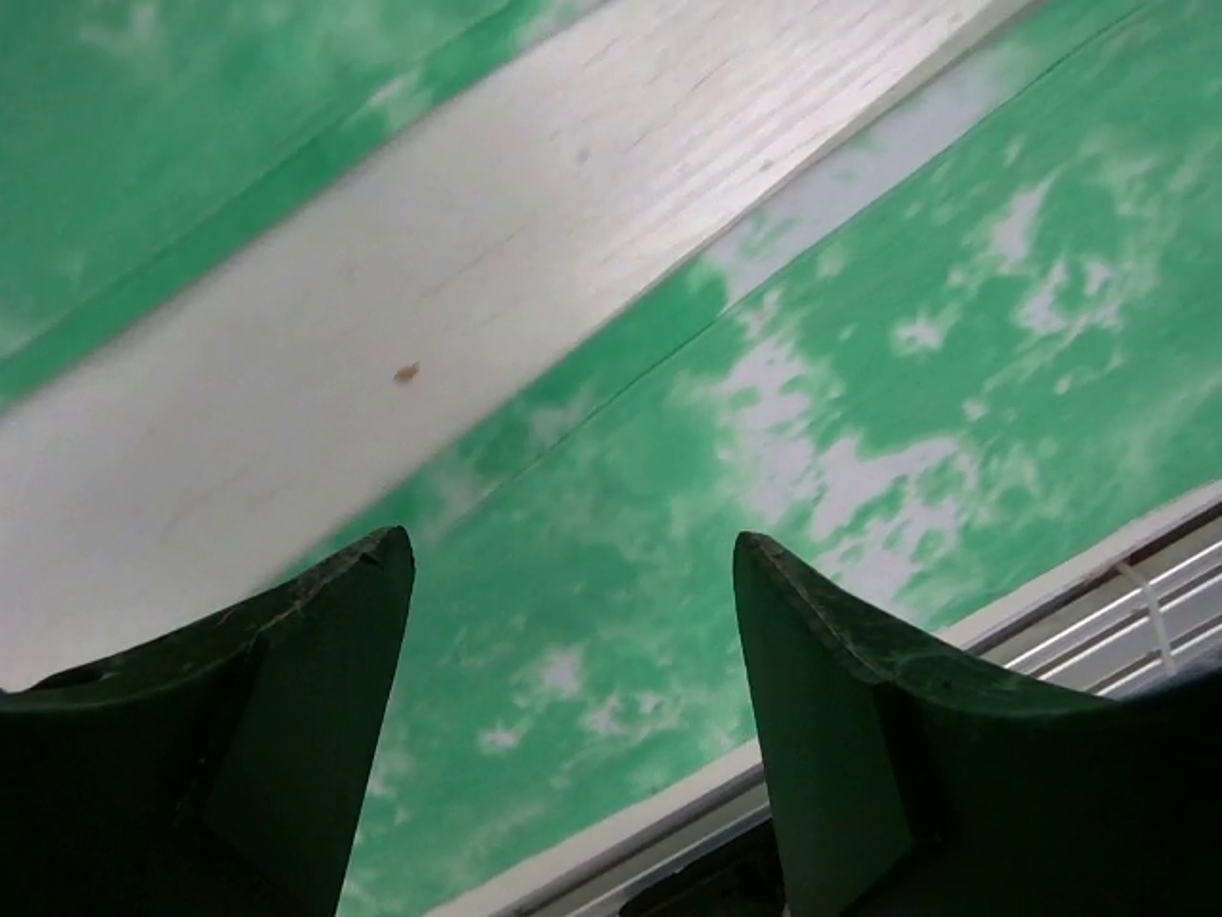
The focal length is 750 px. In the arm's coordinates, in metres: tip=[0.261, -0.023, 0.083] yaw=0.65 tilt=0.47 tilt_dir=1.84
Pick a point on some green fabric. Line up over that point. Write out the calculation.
Green fabric: pixel (167, 125)
Going straight down, the gripper lands at: (535, 421)
Gap right in the picture: about -0.077 m
Gap up in the picture: about 0.077 m
Picture right, in the arm's axes = (cos(yaw), sin(yaw)) = (cos(0.65), sin(0.65)) = (0.796, 0.605)
Picture up, in the arm's axes = (-sin(yaw), cos(yaw)) = (-0.605, 0.796)
Move = gap right * picture right + gap up * picture up = -0.077 * (0.796, 0.605) + 0.077 * (-0.605, 0.796) = (-0.108, 0.015) m
Goal = tip + move = (0.261, -0.023) + (-0.108, 0.015) = (0.153, -0.008) m
Distance to move = sqrt((-0.108)^2 + 0.015^2) = 0.109 m
Lined up already (within 0.02 m)? 0.109 >= 0.02, so no
